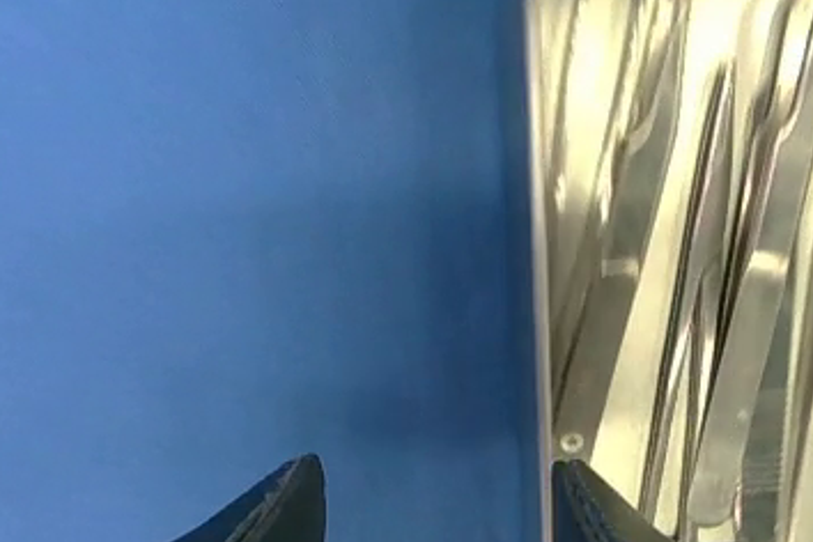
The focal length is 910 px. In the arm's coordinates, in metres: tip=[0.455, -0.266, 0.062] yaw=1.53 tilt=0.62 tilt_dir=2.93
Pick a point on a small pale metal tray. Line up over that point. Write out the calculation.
Small pale metal tray: at (793, 95)
Where the gripper would land: (427, 406)
Error right in the picture ≈ 0.070 m
Error up in the picture ≈ 0.061 m
Picture right, in the arm's axes = (cos(yaw), sin(yaw)) = (cos(1.53), sin(1.53)) = (0.041, 0.999)
Picture up, in the arm's axes = (-sin(yaw), cos(yaw)) = (-0.999, 0.041)
Move = error right * picture right + error up * picture up = 0.070 * (0.041, 0.999) + 0.061 * (-0.999, 0.041) = (-0.058, 0.072) m
Goal = tip + move = (0.455, -0.266) + (-0.058, 0.072) = (0.397, -0.194) m
Length of the move = sqrt((-0.058)^2 + 0.072^2) = 0.092 m
Lined up before moving (within 0.02 m)? 0.092 >= 0.02, so no
